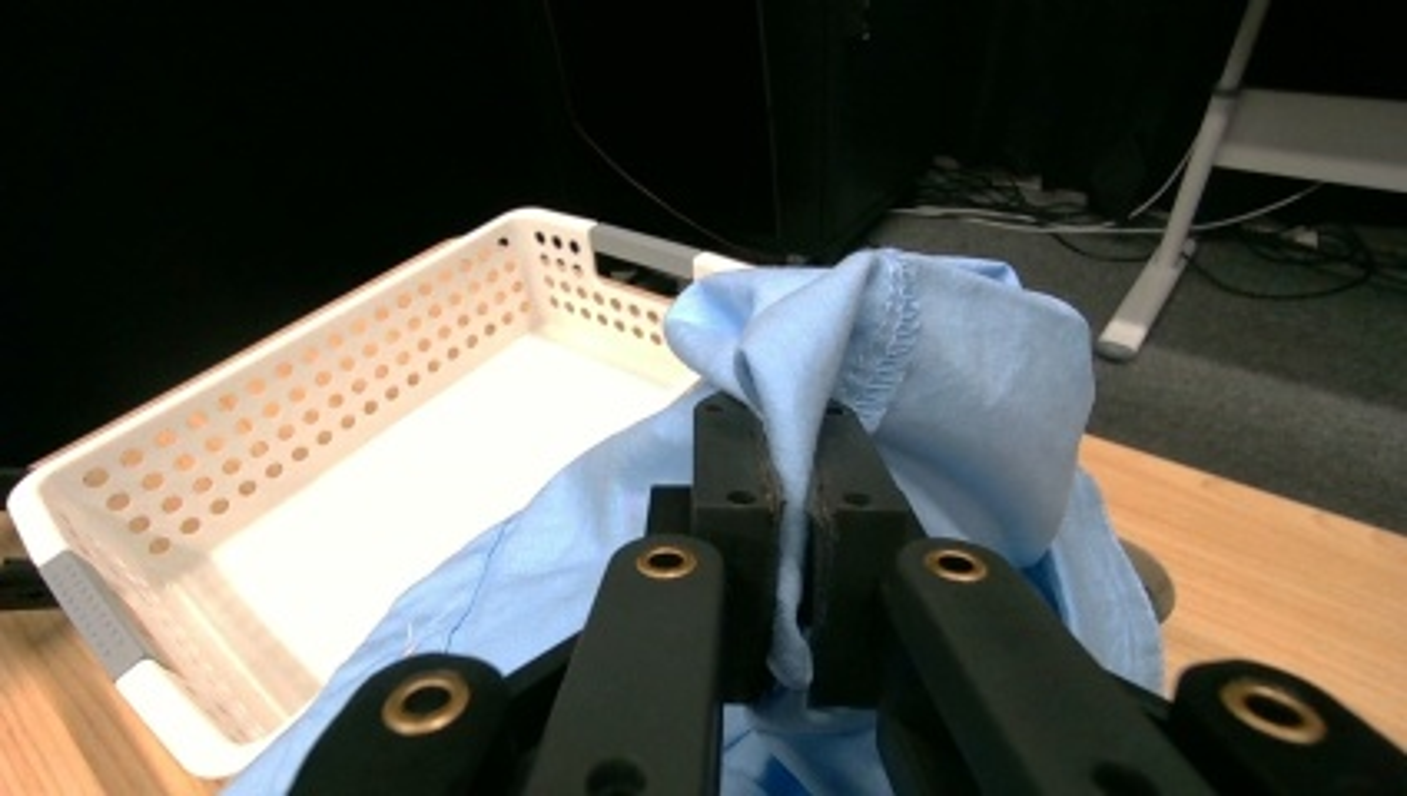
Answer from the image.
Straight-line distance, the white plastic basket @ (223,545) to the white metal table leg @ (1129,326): 148.6 centimeters.
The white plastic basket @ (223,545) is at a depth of 36.5 centimeters.
